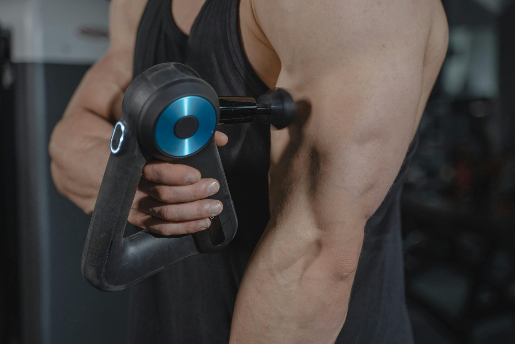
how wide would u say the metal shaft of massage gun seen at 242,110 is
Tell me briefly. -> 2.5 centimeters
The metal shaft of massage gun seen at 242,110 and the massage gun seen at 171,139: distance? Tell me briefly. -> Somewhere around 8.4 centimeters.
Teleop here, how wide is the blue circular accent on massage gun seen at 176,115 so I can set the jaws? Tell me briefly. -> Somewhere near 6.0 centimeters.
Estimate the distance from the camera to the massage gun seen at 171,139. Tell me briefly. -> I'd say 49.8 centimeters.
